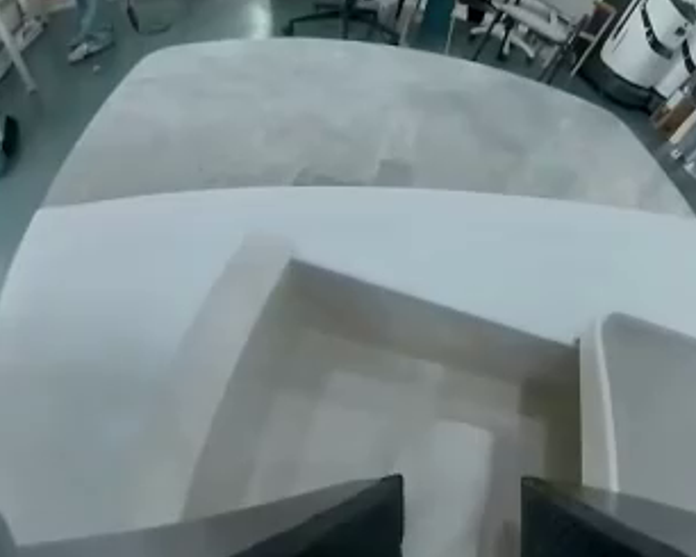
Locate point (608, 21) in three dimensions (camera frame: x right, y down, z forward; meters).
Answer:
(1.731, -2.034, 1.791)

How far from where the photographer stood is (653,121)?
6.990ft

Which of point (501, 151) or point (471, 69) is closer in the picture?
point (501, 151)

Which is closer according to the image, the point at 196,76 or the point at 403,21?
the point at 196,76

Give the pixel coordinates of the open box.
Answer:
(244, 348)

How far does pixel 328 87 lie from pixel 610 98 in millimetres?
3039

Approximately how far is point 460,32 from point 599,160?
2617 millimetres

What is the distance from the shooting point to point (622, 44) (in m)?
1.824

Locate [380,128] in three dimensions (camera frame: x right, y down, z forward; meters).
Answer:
(0.023, -0.130, 0.294)

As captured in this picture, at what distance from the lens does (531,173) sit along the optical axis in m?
0.289

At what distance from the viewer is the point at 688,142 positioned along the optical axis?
175.7 centimetres

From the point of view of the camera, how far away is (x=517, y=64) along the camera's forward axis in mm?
2087

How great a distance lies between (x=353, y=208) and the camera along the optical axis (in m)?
0.228

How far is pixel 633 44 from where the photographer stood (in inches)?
69.16

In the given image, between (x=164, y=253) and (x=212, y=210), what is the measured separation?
0.130ft

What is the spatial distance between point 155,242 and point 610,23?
10.686 ft

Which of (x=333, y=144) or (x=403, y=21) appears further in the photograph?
(x=403, y=21)

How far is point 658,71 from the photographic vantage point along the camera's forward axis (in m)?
1.867
